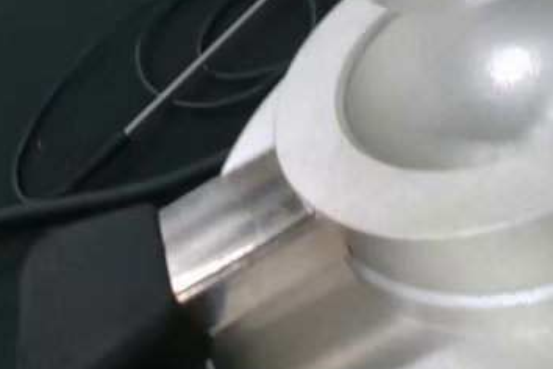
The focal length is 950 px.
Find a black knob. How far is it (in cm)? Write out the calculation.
Pixel: (102, 319)
Opposite edges: (17, 364), (175, 301)
Size in pixels = √((175 - 17)² + (364 - 301)²) = 170 px
Real size ≈ 3.1 cm
Depth = focal length × real size / size in pixels = 950 × 3.1 / 170 = 17.3 cm
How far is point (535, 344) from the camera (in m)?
0.15
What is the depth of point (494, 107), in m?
0.17
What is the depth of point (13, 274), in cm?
40.6
